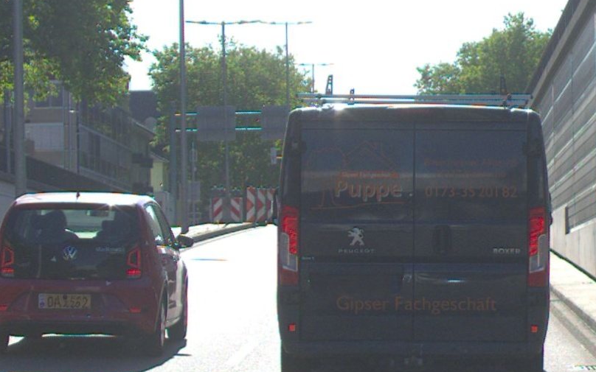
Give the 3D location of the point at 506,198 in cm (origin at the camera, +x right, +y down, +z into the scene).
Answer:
(149, 9, 1809)

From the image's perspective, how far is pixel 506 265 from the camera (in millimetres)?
18122

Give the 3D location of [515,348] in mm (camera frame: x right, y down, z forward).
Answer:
(1556, 1155, 18076)

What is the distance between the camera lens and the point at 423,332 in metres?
18.2

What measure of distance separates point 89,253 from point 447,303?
4966 mm

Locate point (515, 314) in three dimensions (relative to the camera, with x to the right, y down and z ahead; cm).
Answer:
(156, 91, 1807)

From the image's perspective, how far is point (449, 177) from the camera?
18131mm

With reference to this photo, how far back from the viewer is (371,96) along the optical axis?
18.5 m

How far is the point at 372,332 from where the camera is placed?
18147 millimetres

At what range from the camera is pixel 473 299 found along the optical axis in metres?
18.1

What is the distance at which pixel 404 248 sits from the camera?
18.2 meters

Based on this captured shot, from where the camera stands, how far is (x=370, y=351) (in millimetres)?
18155

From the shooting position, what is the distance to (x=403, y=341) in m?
18.1
